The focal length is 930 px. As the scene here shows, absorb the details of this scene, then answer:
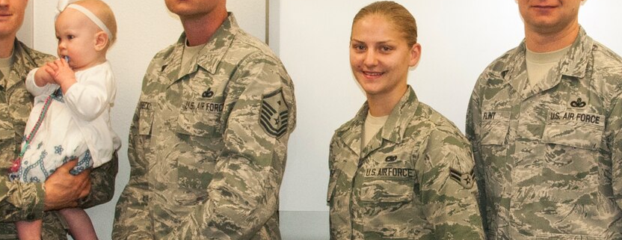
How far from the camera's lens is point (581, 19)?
10.6 ft

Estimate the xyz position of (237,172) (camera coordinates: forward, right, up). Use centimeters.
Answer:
(257, -19, -14)

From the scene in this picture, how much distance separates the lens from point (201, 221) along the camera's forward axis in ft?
8.38

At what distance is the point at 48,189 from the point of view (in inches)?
116

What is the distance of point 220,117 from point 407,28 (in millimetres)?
584

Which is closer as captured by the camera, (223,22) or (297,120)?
(223,22)

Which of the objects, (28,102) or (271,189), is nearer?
(271,189)

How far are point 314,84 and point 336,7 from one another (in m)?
0.29

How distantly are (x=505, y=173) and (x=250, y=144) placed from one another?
0.70 meters

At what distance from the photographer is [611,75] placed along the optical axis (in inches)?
95.9

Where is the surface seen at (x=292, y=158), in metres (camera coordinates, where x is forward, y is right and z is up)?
(3.40, -0.06, -0.14)

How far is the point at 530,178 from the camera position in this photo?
247cm

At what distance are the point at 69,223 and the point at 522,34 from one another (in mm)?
1666

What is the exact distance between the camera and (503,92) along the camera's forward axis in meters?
2.59

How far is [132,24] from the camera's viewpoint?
356 cm

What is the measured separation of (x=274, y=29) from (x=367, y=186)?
1022 millimetres

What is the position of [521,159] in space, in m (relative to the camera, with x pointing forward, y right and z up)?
(2.50, 0.57, -0.11)

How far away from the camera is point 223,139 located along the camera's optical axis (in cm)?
268

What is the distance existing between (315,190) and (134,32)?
89 cm

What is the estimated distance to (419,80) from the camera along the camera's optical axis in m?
3.31

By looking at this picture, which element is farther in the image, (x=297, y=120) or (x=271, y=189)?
(x=297, y=120)
